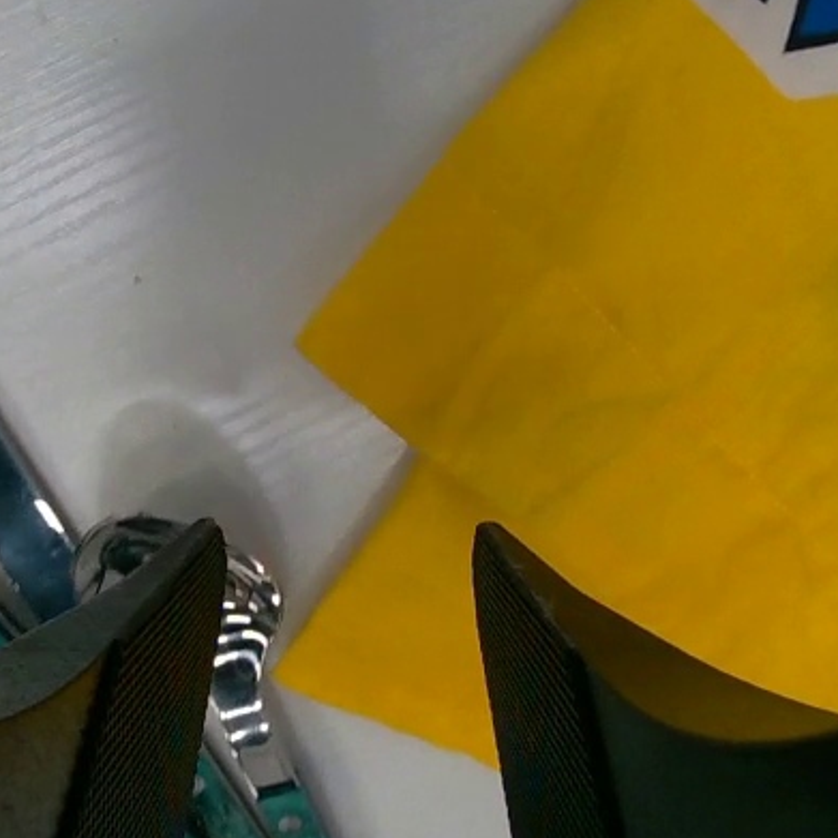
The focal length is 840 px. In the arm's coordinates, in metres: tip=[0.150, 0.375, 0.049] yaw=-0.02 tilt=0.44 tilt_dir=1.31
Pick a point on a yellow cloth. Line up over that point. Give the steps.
Yellow cloth: at (629, 320)
Going straight down, the gripper lands at: (328, 448)
Gap right in the picture ≈ 0.059 m
Gap up in the picture ≈ 0.028 m
Picture right, in the arm's axes = (cos(yaw), sin(yaw)) = (cos(-0.02), sin(-0.02)) = (1.000, -0.020)
Picture up, in the arm's axes = (-sin(yaw), cos(yaw)) = (0.020, 1.000)
Move = gap right × picture right + gap up × picture up = 0.059 × (1.000, -0.020) + 0.028 × (0.020, 1.000) = (0.060, 0.027) m
Goal = tip + move = (0.150, 0.375) + (0.060, 0.027) = (0.210, 0.402) m
Length of the move = √(0.060² + 0.027²) = 0.066 m
Lined up to begin with (within 0.02 m)? 0.066 ≥ 0.02, so no
